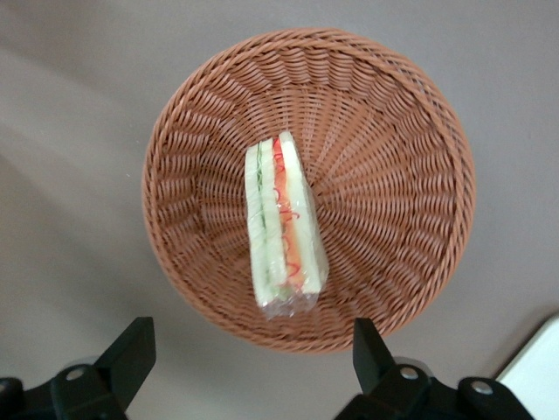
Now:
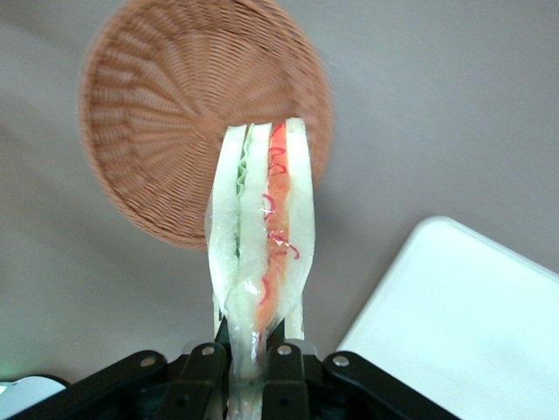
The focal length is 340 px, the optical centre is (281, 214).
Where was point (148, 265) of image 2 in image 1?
[210, 350]
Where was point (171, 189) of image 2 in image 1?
[246, 270]
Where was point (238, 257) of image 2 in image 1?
moved
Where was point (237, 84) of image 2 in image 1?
[337, 151]
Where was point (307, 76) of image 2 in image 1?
[441, 153]
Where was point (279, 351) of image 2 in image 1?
on the gripper
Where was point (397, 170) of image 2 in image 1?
[525, 253]
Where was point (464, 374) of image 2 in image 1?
out of view
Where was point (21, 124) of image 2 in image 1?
[60, 187]
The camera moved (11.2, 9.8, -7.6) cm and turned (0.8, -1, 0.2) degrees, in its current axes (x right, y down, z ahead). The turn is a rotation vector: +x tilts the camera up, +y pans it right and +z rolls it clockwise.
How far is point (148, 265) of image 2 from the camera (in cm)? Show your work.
Match in image 1: (210, 350)
Lens distortion: small
With the camera's turn undone = (210, 350) rotated by (-0.8, 1, -0.2) degrees = (216, 355)
Disparity in y = 355 − 265 = 90 px
Pixels from centre = 355 − 214 = 141 px
Depth = (focal length × move down − pixels from centre × move ahead) / disparity = (340 × 9.8 − 141 × (-7.6)) / 90 = (3332 − (-1071.6)) / 90 = 4403.6 / 90 = 48.9 cm
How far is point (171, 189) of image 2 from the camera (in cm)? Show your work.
Match in image 1: (246, 270)
Lens distortion: small
With the camera's turn undone = (246, 270) rotated by (-0.8, 1, -0.2) degrees = (252, 275)
Disparity in y = 275 − 189 = 86 px
Pixels from centre = 275 − 214 = 61 px
Depth = (focal length × move down − pixels from centre × move ahead) / disparity = (340 × 9.8 − 61 × (-7.6)) / 86 = (3332 − (-463.6)) / 86 = 3795.6 / 86 = 44.1 cm
